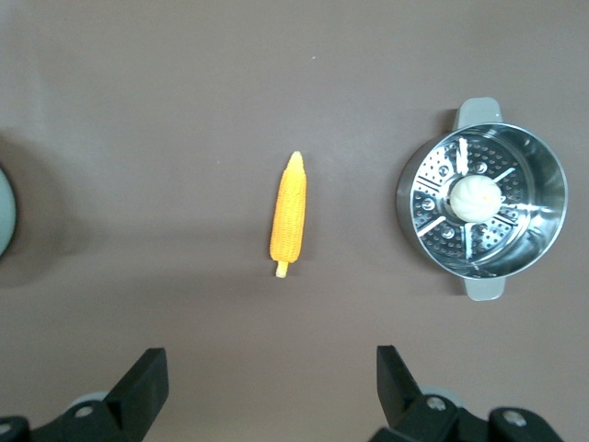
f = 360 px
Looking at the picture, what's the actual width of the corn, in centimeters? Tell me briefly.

Somewhere near 4.7 cm.

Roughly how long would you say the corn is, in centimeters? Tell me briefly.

20.7 cm, roughly.

